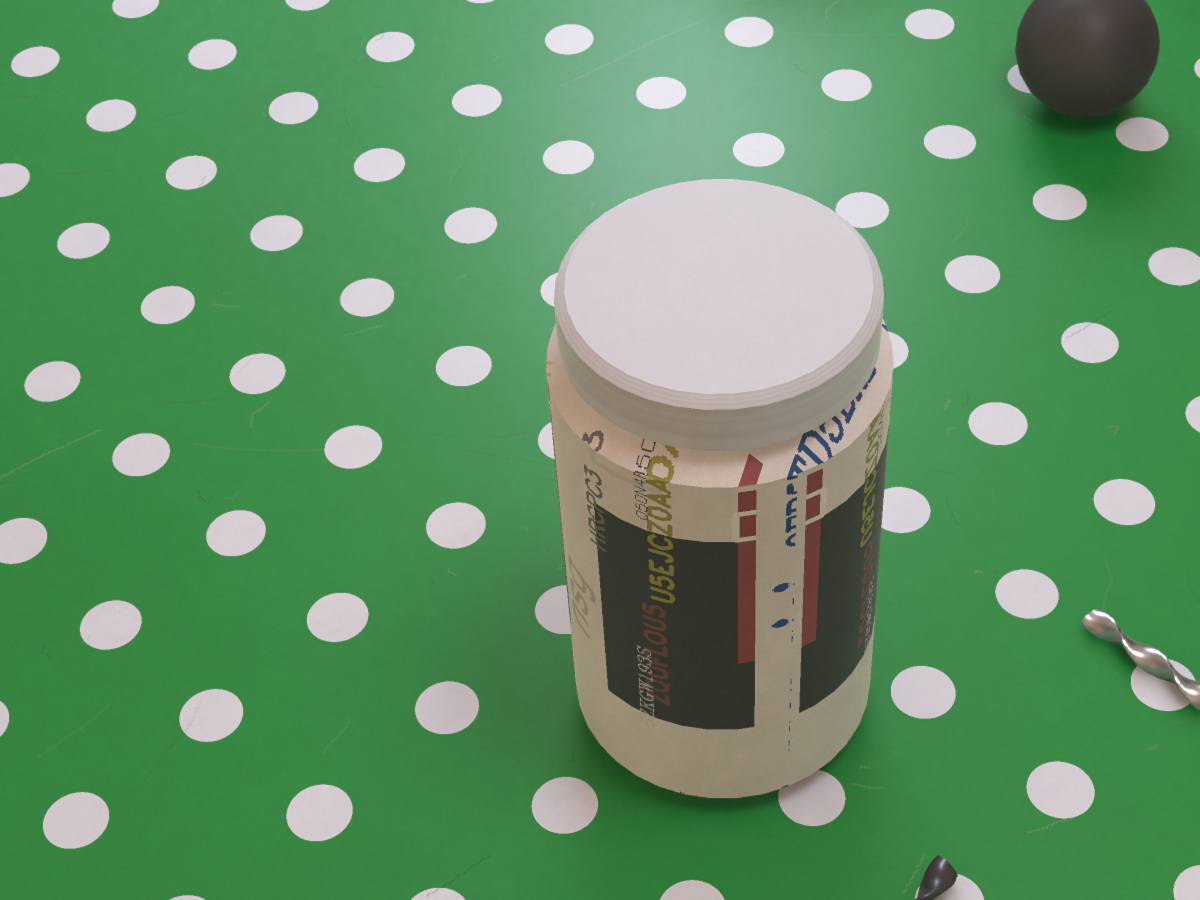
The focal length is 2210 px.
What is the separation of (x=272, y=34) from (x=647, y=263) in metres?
0.300

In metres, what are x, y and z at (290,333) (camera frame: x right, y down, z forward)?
(-0.083, -0.031, 0.590)

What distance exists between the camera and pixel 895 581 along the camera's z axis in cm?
52.5

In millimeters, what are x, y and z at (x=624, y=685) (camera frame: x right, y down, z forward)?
(5, 49, 461)

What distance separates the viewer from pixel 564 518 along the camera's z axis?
1.462 ft

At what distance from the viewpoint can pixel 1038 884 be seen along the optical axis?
0.469 meters

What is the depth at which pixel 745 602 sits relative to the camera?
0.428 metres

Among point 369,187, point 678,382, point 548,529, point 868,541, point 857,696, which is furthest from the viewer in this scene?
point 369,187

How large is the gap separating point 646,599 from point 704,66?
0.267m

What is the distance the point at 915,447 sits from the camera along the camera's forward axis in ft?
1.813

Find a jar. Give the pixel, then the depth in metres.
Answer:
(721, 480), 0.402 metres

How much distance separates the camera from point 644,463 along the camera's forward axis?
0.405m

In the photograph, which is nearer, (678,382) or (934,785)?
(678,382)

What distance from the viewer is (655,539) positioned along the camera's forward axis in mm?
418

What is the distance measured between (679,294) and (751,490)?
3.9cm

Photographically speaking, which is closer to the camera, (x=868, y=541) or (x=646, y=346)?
(x=646, y=346)

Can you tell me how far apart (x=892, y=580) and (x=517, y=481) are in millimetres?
97

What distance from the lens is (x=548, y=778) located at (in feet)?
1.615
